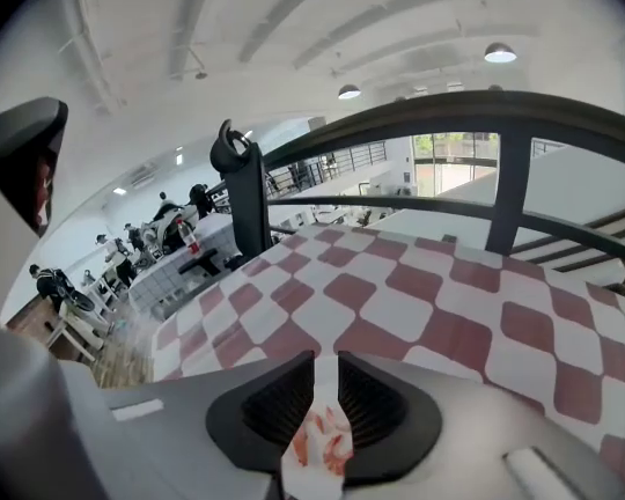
Q: Looking at this photo, what's the depth of pixel x=364, y=368?
A: 3.1 inches
Q: How far does the camera sit from pixel x=258, y=262?
A: 18.3 inches
Q: Determine whether pixel x=445, y=350 is positioned farther from the camera than pixel x=432, y=328. (yes/no)
A: No
Q: Using depth, how far is pixel x=432, y=328 from pixel x=320, y=355?
A: 5.8 inches
Q: From where this photo was taken, how far away is pixel x=450, y=350?
A: 5.7 inches
